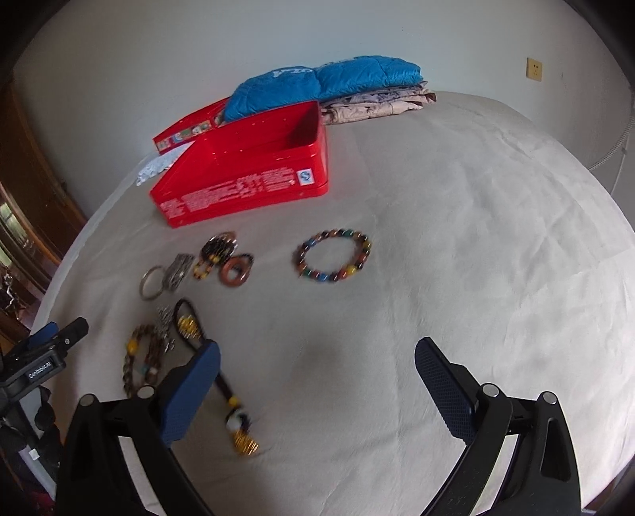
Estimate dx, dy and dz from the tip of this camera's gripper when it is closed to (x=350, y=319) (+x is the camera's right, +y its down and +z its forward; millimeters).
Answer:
(24, 0, 50)

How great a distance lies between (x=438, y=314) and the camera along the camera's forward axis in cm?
16.5

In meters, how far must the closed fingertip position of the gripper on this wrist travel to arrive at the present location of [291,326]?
0.06

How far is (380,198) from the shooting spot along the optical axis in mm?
257

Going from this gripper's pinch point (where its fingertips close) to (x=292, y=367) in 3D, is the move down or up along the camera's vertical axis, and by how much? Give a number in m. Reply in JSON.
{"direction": "down", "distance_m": 0.033}

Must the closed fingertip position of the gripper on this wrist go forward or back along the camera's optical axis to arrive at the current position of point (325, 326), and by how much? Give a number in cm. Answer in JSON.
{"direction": "forward", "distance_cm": 5.1}

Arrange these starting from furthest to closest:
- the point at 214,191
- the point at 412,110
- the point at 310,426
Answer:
the point at 412,110
the point at 214,191
the point at 310,426

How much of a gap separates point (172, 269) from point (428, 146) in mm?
403

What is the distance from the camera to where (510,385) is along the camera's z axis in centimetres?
11.7

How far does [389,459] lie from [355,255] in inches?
6.53

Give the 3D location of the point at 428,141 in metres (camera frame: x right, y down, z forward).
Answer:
(0.181, -0.210, 0.327)

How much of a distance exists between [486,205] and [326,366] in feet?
0.78

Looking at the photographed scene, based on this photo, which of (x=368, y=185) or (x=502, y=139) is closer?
(x=368, y=185)

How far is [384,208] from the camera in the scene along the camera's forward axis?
24.7 centimetres

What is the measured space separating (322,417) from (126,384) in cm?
20.2

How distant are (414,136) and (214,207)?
1.104 ft

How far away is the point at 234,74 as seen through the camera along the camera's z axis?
58.6cm

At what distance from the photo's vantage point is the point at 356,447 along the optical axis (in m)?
0.12

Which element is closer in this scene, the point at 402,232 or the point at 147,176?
the point at 402,232

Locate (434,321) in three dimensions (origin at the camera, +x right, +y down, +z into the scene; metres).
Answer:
(0.086, 0.038, 0.163)

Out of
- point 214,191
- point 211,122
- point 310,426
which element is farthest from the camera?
point 211,122

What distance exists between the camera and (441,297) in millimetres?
173

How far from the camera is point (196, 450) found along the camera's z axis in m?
0.13

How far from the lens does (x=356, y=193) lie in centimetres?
27.1

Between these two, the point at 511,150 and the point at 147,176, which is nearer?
the point at 511,150

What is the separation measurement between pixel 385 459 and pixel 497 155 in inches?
16.69

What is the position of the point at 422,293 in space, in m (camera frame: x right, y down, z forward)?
(0.082, 0.018, 0.179)
